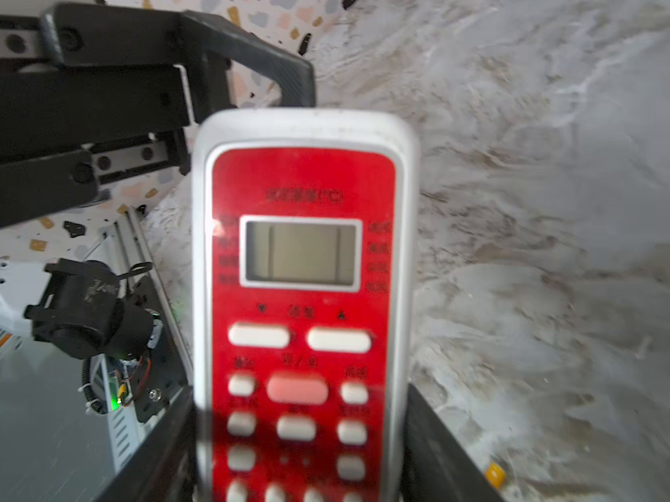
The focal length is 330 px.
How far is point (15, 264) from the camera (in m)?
0.346
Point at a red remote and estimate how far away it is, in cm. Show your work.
Location: (304, 191)
Opposite edges: (193, 310), (409, 310)
Span in the image = 409 - 193 = 216 px
Real span ≈ 5.0 cm
Distance from the camera = focal length * real span / span in the image = 330 * 5.0 / 216 = 7.6 cm
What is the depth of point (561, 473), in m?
0.217
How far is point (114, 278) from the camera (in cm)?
39.7
